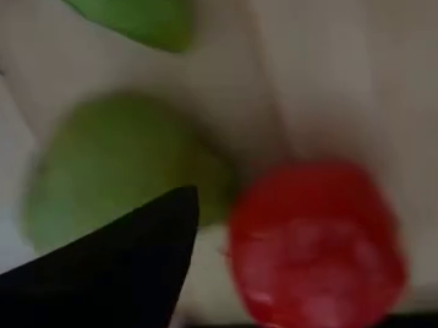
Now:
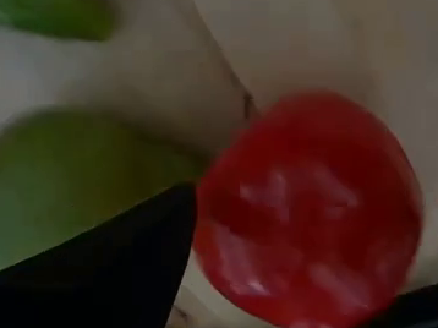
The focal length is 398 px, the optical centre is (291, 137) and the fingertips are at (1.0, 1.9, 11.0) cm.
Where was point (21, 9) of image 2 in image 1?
[133, 22]
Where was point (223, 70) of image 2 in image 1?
[271, 110]
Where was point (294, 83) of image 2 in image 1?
[328, 133]
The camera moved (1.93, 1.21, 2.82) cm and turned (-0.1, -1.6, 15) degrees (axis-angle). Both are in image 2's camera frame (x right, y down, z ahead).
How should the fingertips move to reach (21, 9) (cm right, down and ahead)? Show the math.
Match in image 1: (133, 22)
Lens distortion: small
With the camera's turn undone = (133, 22) rotated by (0.1, 1.6, -15) degrees = (121, 65)
Disparity in x = 121 - 21 = 100 px
Pixels from centre = 121 - 291 = -170 px
Depth = (focal length * move right - pixels from centre * move ahead) / disparity = (398 * 1.93 - (-170) * 2.82) / 100 = (768.14 - (-479.4)) / 100 = 1247.54 / 100 = 12.5 cm
Right of the camera = (x - centre x) * depth / focal length = (21 - 291) * 12.5 / 398 = -8.5 cm
Down from the camera = (y - centre y) * depth / focal length = (9 - 137) * 12.5 / 398 = -4.0 cm
From the fingertips = (right, down, depth) - fingertips = (-8.5, -4.0, 12.5) - (1.0, 1.9, 11.0) = (-9.5, -5.9, 1.5) cm
Between the fingers? no
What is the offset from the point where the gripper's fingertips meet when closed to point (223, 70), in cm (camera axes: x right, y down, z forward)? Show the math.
Match in image 1: (271, 110)
Lens distortion: small
With the camera's turn undone = (271, 110) rotated by (0.1, 1.6, -15) degrees = (276, 114)
Disparity in x = 276 - 223 = 53 px
Pixels from centre = 276 - 291 = -15 px
Depth = (focal length * move right - pixels from centre * move ahead) / disparity = (398 * 1.93 - (-15) * 2.82) / 53 = (768.14 - (-42.3)) / 53 = 810.44 / 53 = 15.3 cm
Right of the camera = (x - centre x) * depth / focal length = (223 - 291) * 15.3 / 398 = -2.6 cm
Down from the camera = (y - centre y) * depth / focal length = (70 - 137) * 15.3 / 398 = -2.6 cm
From the fingertips = (right, down, depth) - fingertips = (-2.6, -2.6, 15.3) - (1.0, 1.9, 11.0) = (-3.6, -4.5, 4.3) cm
Between the fingers? no
